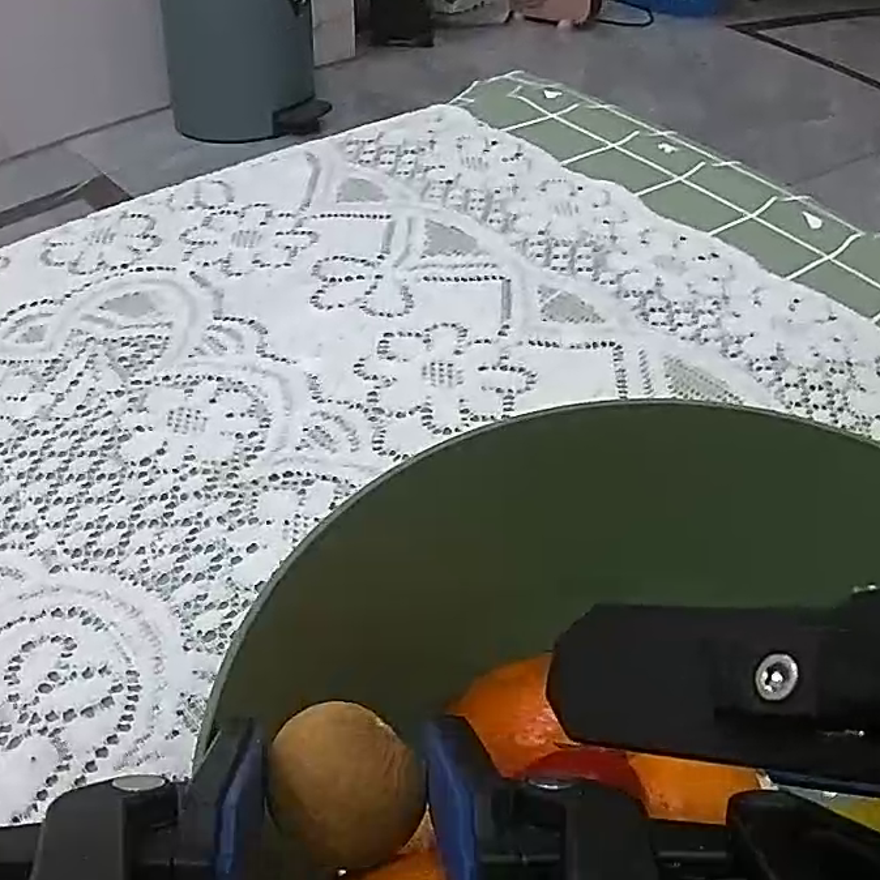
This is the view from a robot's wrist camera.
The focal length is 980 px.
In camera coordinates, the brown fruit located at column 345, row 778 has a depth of 14.4 centimeters.
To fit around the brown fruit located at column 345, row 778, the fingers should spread 2.7 centimeters.
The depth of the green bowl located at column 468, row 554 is 22.1 centimeters.
